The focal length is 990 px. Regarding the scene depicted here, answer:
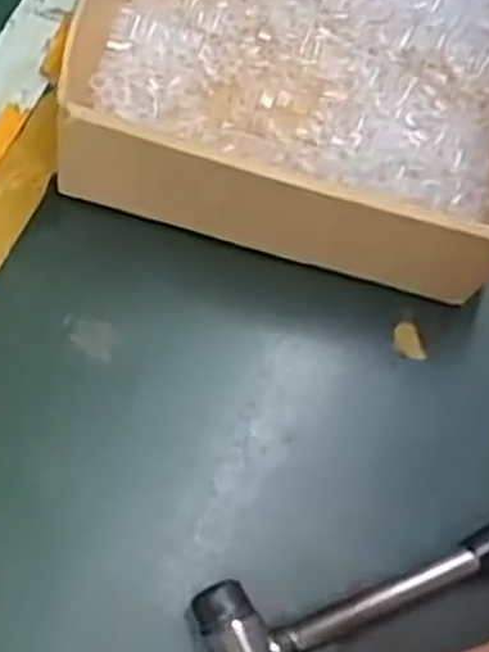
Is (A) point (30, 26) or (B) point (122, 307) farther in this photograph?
(A) point (30, 26)

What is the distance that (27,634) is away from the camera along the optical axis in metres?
0.383

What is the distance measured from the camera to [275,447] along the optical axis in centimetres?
42.8

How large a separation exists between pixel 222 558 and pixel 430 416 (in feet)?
0.374

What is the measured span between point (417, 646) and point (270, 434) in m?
0.103

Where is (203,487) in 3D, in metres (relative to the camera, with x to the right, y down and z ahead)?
(-0.017, 0.068, 0.418)

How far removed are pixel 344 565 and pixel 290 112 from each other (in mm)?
215

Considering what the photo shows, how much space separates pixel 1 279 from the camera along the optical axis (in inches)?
17.04

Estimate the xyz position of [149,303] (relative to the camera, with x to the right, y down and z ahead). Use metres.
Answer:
(-0.043, -0.010, 0.443)

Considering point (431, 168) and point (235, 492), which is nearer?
point (235, 492)

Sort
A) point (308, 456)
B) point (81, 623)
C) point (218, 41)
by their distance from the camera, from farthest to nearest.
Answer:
point (218, 41) → point (308, 456) → point (81, 623)

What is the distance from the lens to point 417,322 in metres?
0.463

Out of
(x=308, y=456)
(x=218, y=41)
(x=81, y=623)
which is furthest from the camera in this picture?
(x=218, y=41)

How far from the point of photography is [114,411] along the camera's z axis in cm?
42.4

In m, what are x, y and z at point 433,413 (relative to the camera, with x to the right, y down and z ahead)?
(0.083, 0.039, 0.448)

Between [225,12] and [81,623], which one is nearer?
[81,623]

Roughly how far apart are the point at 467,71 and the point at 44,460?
0.922ft

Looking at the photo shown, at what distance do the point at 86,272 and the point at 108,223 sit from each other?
0.028 m

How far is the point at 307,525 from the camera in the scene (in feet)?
1.364

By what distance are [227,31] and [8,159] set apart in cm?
12.6

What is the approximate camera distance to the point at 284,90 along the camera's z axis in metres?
0.487

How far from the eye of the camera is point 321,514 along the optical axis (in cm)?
42.0

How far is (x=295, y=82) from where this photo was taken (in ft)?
1.607
